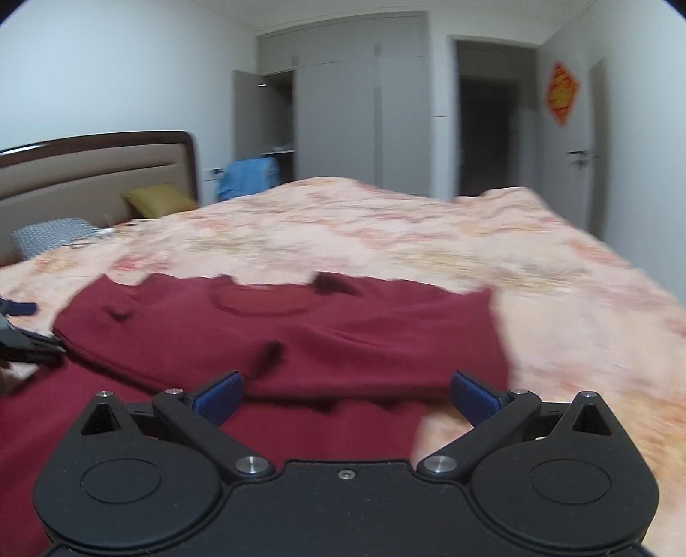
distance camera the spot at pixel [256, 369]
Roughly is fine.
Approximately 24 centimeters.
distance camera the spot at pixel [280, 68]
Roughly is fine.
Approximately 262 centimeters.
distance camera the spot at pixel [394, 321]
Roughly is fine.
Approximately 29 centimeters.
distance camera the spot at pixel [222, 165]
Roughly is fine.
Approximately 260 centimeters.
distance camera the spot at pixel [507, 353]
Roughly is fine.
Approximately 23 centimeters.
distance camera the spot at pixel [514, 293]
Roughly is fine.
Approximately 38 centimeters.
